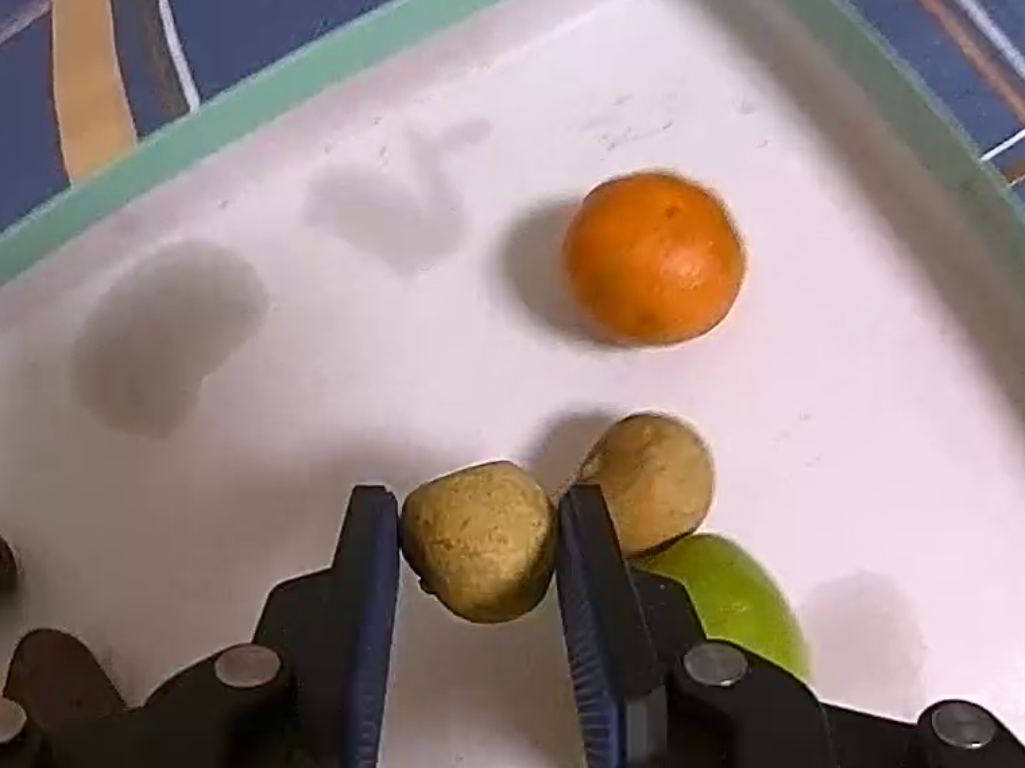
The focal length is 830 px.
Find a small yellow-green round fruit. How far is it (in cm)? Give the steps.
Pixel: (482, 524)
Edge pixels: (458, 472), (507, 619)
Apparent span = sqrt((507 - 458)^2 + (619 - 472)^2) = 155 px
Real span ≈ 2.3 cm
Depth = focal length * real span / apparent span = 830 * 2.3 / 155 = 12.3 cm
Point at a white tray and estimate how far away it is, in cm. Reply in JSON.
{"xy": [309, 293], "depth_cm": 19.9}
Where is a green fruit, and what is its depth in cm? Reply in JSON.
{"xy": [737, 597], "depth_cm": 12.0}
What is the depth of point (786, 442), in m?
0.158
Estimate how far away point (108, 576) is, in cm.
18.1
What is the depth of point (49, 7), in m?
0.281
